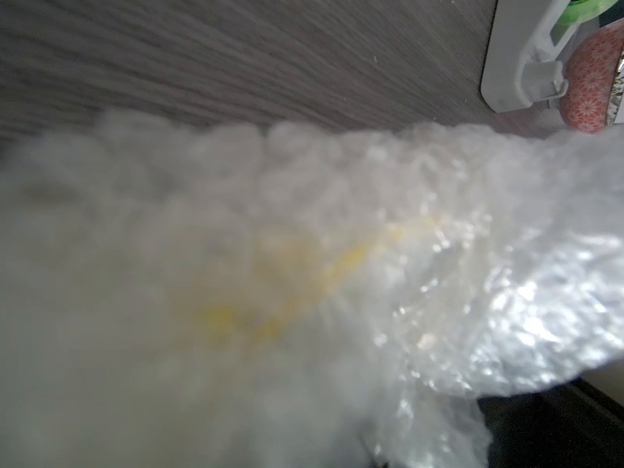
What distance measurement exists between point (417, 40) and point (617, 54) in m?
0.29

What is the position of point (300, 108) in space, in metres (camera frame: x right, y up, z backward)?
(-0.004, 0.045, -0.099)

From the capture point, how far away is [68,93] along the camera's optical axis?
0.06m

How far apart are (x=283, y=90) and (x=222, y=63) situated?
0.02 meters

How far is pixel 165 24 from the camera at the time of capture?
0.07 m

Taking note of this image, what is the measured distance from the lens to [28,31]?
0.178 feet

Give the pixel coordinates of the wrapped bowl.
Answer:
(275, 284)

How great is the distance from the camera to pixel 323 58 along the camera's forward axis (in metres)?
0.10

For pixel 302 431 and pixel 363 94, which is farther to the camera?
pixel 363 94

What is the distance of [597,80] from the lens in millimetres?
269

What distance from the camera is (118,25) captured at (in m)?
0.06

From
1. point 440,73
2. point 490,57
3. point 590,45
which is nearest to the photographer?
point 440,73

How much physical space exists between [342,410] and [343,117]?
10.6 centimetres

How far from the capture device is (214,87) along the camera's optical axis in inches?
3.10

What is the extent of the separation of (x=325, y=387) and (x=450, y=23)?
0.19m

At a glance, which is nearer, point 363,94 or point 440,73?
point 363,94

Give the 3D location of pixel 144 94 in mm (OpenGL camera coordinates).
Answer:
(-45, 35, -69)

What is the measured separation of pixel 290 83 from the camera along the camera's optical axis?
94 mm
